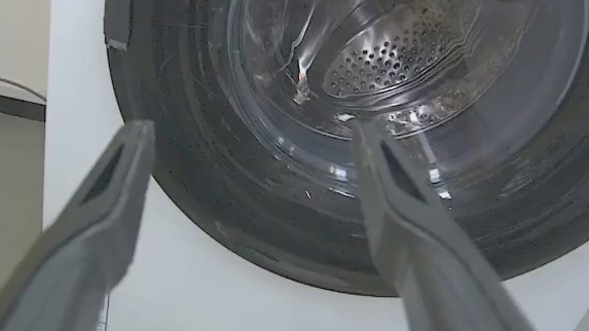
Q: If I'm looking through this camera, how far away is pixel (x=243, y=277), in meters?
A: 0.571 m
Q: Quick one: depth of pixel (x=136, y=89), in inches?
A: 16.5 in
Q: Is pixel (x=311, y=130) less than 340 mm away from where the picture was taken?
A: No
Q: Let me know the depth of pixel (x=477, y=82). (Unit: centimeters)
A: 51.1 cm
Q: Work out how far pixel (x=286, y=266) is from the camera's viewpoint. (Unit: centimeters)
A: 52.2 cm
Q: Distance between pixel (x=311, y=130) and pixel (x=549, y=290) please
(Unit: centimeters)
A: 31.5 cm
